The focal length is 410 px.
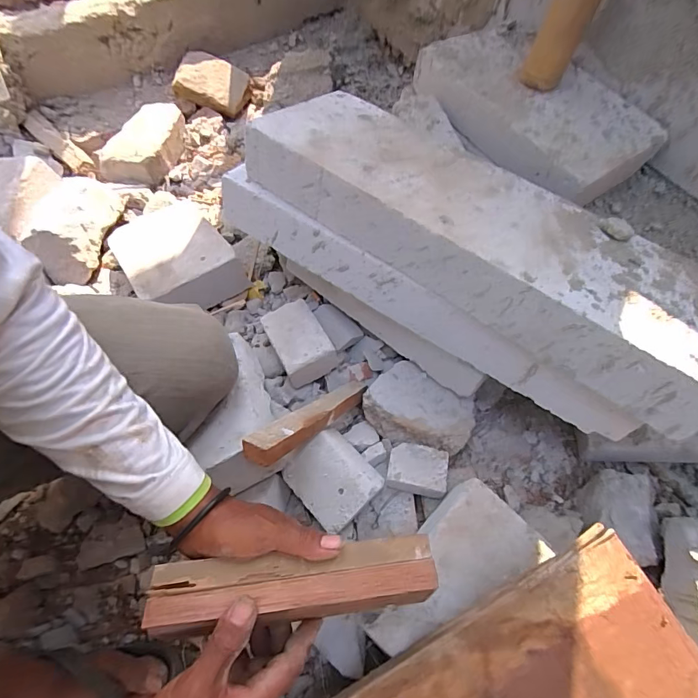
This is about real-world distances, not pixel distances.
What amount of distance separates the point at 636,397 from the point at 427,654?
1.042ft

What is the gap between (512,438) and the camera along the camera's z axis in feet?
2.065

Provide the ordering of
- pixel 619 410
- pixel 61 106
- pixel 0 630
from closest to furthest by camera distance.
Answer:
pixel 619 410 → pixel 0 630 → pixel 61 106

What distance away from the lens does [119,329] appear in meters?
0.396

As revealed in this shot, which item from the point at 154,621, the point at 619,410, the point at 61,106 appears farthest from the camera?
the point at 61,106

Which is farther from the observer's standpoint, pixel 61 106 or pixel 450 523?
pixel 61 106

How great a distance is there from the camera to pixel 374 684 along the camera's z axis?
0.378m

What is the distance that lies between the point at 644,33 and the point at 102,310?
2.886 feet

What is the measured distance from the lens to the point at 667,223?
68.3 cm

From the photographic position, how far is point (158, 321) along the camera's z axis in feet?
1.395

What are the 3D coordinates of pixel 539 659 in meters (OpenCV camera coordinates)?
(0.170, 0.277, 0.373)

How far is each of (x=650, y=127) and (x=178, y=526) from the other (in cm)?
88.4

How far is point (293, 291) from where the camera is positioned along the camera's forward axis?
735mm

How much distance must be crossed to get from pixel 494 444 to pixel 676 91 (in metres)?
0.626

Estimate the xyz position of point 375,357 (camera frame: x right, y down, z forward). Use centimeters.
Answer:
(4.2, 1.3, 66.1)

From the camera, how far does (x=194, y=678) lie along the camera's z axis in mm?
287

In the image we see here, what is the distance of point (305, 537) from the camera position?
336 millimetres

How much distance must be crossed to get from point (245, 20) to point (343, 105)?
0.688m

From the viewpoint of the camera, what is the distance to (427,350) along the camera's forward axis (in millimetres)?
575

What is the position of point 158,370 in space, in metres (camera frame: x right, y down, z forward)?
(-0.187, 0.021, 0.406)

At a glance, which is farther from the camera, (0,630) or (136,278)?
(136,278)

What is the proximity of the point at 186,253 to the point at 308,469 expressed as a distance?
405mm
